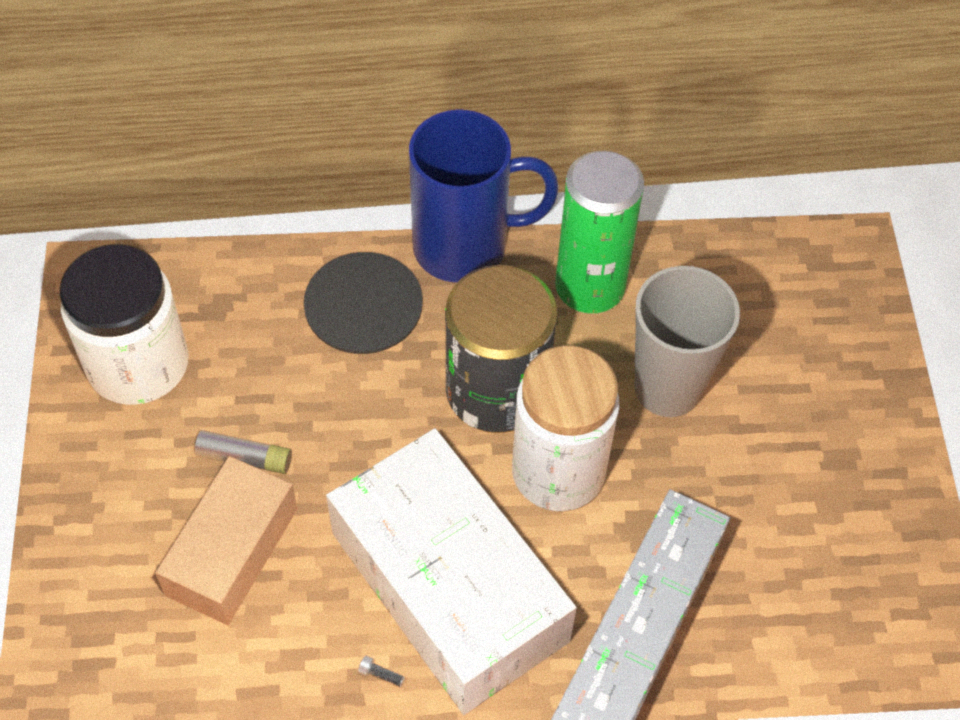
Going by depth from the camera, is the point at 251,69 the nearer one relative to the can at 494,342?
No
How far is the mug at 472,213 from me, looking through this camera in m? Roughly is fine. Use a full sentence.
The camera's distance to the mug at 472,213 comes out to 1.07 m.
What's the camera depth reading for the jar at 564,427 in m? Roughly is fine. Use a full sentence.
In camera coordinates, the jar at 564,427 has a depth of 0.94 m.
